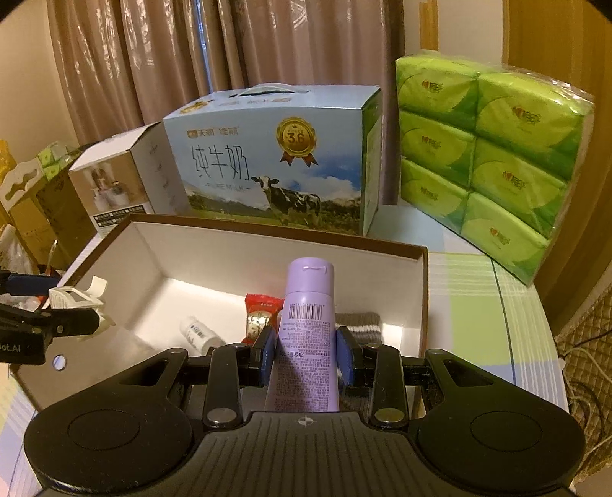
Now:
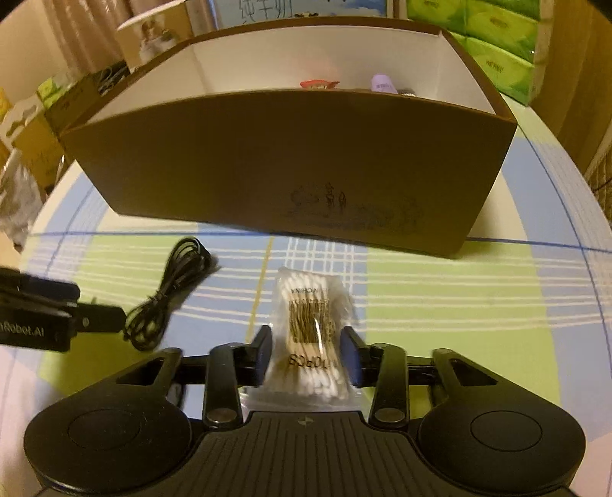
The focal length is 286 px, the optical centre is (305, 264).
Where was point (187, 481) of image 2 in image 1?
on the gripper
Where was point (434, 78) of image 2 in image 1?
[408, 306]
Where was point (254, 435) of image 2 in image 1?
on the gripper
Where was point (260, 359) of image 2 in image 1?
on the gripper
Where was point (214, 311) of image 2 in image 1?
out of view
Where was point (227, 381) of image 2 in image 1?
on the gripper
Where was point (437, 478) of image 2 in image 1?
on the gripper
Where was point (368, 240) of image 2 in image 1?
out of view
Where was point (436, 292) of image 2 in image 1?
out of view
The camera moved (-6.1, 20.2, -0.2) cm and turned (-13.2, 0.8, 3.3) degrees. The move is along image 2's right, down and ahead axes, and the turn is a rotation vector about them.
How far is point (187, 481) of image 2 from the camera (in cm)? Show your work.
In image 1: it moves with the camera, so can't triangulate
Depth: about 3.6 cm
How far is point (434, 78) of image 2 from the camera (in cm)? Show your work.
In image 1: (408, 306)
Lens distortion: too large to triangulate
Depth: about 27.1 cm
